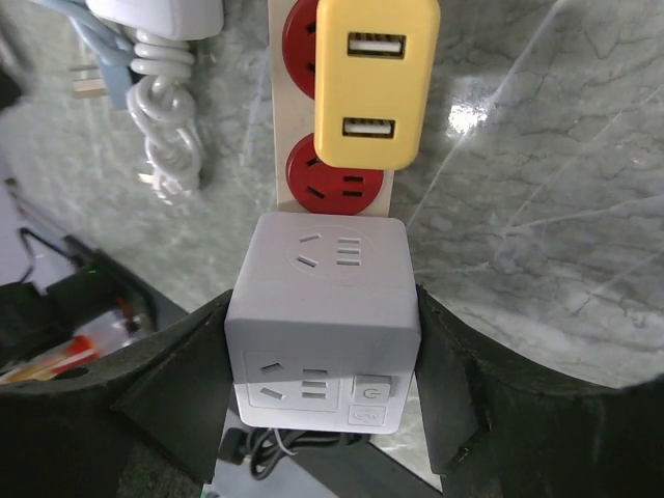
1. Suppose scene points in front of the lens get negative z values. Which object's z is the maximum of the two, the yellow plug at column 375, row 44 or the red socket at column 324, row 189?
The yellow plug.
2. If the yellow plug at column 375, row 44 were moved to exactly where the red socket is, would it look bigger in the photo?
No.
